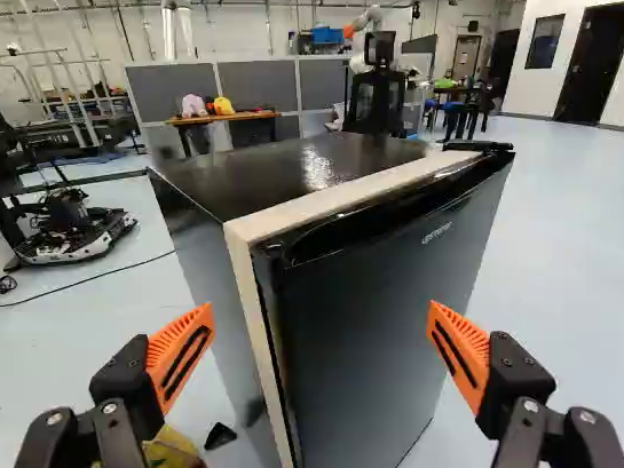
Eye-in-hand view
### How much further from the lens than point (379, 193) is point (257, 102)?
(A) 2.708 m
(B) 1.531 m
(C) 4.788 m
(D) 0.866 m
(A)

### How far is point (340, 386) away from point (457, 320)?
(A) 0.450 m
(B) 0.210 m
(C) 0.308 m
(B)

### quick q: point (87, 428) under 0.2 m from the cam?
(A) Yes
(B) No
(A)

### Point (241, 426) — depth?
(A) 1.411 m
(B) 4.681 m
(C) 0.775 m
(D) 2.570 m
(C)

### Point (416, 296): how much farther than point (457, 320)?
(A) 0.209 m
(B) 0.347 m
(A)

